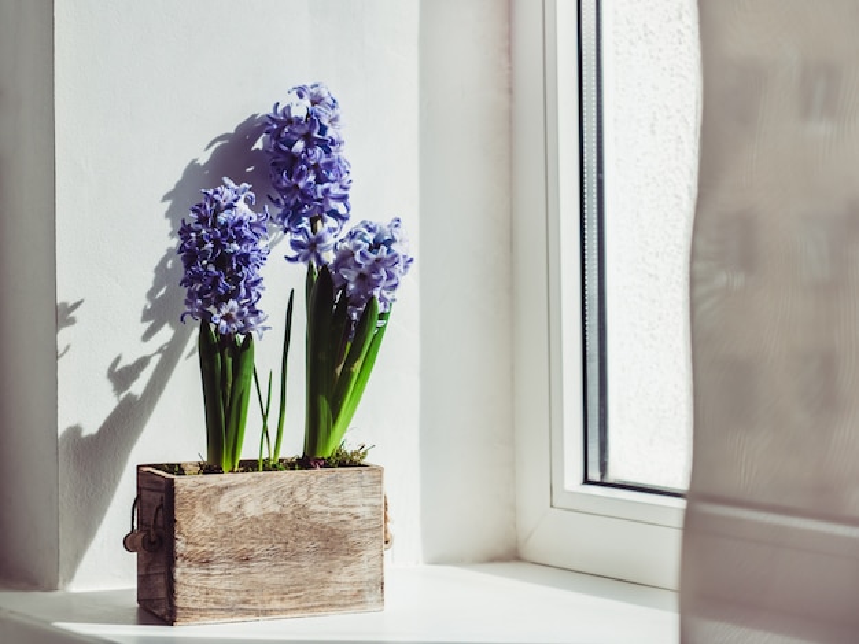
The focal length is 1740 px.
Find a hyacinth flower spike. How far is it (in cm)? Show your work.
Location: (225, 308)
Edge pixels: (225, 179), (225, 470)
Size in the image = 470 − 179 = 291 px
Physical size ≈ 24.3 cm
Distance = focal length × physical size / size in the image = 1740 × 24.3 / 291 = 145.3 cm
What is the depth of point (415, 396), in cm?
168.3
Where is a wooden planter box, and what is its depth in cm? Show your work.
Location: (258, 543)
Edge pixels: (135, 548), (382, 540)
Size in the image = √((382 − 135)² + (548 − 540)²) = 247 px
Physical size ≈ 20.3 cm
Distance = focal length × physical size / size in the image = 1740 × 20.3 / 247 = 143.0 cm
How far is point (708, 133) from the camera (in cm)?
106.3
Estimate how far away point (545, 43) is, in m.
1.706
